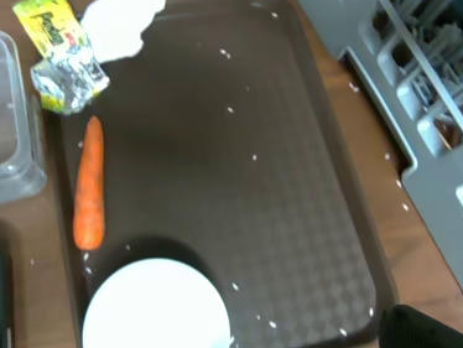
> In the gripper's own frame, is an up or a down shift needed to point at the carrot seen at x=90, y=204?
down
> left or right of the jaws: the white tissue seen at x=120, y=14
left
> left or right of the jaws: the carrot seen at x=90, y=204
left
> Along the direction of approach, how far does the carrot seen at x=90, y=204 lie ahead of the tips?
25.9 cm
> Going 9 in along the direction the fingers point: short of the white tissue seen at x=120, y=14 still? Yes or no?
yes
